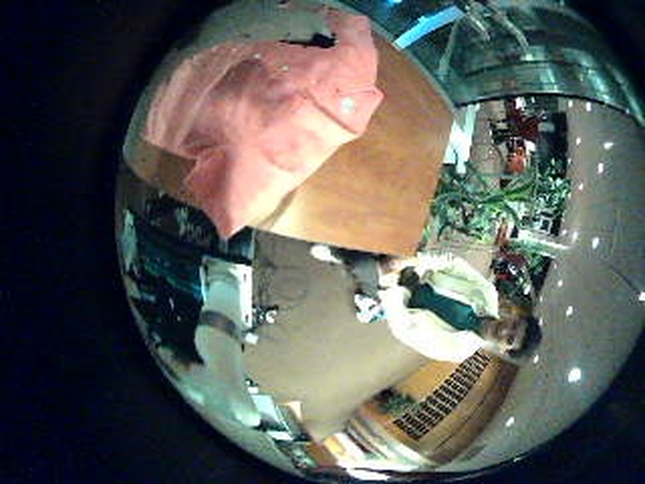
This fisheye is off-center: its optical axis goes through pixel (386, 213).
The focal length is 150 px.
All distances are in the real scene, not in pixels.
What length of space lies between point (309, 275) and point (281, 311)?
0.406 metres

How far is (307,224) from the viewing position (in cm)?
29.2

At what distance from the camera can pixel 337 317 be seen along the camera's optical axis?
119.9 cm

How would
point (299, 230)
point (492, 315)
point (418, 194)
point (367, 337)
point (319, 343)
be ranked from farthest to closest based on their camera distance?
point (367, 337)
point (319, 343)
point (492, 315)
point (418, 194)
point (299, 230)

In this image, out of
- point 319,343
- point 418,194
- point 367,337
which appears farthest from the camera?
point 367,337

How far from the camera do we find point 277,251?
855mm

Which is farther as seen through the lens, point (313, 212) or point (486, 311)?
point (486, 311)

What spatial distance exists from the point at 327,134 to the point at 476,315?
951 mm

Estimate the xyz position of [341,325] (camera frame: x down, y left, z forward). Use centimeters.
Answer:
(110.9, 44.4, 123.8)

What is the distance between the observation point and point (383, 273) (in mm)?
593

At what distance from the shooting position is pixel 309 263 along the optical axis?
39.54 inches

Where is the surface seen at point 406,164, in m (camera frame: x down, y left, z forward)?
(-0.141, -0.056, 0.424)

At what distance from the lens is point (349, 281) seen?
1.232 metres

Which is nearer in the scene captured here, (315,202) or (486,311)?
(315,202)

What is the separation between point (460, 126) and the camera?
3.379 ft

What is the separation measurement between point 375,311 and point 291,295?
2.491 feet

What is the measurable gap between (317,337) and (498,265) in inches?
227.10

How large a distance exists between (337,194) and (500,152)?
4.694 metres

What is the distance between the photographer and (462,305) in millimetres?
657

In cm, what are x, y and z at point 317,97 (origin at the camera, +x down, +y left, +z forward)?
(-23.7, 14.3, 24.6)

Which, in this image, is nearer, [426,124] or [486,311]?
[426,124]

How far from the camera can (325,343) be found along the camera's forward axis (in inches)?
45.26

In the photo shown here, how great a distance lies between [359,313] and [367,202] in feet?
4.226
